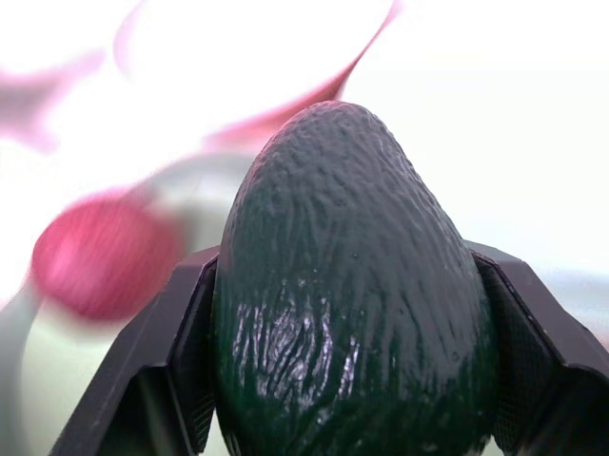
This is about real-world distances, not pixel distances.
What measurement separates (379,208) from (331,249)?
0.012 meters

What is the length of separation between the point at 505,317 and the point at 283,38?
0.761 ft

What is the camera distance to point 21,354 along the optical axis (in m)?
0.178

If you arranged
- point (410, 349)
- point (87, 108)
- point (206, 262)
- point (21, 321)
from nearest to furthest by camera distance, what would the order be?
point (410, 349), point (206, 262), point (21, 321), point (87, 108)

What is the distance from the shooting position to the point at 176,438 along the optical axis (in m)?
0.061

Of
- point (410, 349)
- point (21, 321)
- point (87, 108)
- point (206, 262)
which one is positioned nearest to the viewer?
point (410, 349)

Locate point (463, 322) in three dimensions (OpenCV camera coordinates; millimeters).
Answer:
(27, 16, 61)

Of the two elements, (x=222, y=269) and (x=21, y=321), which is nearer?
(x=222, y=269)

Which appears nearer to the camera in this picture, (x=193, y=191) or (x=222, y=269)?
(x=222, y=269)

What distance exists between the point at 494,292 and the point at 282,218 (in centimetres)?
4.2

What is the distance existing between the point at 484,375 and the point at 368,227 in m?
0.031

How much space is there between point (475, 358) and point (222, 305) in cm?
4.3

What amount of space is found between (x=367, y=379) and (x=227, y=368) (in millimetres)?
23

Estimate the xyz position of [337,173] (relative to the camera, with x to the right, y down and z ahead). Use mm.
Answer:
(7, -10, 72)

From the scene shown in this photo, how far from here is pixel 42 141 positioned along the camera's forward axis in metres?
0.271

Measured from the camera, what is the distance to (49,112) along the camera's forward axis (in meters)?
0.283

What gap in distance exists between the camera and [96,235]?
0.471 feet

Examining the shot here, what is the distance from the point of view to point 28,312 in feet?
0.617

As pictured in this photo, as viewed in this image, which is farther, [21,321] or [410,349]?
[21,321]

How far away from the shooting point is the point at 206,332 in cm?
6.9

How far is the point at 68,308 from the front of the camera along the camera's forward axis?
0.141 m

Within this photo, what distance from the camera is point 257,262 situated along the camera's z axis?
0.064m

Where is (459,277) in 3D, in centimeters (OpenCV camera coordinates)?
(2.7, 0.9, 6.4)
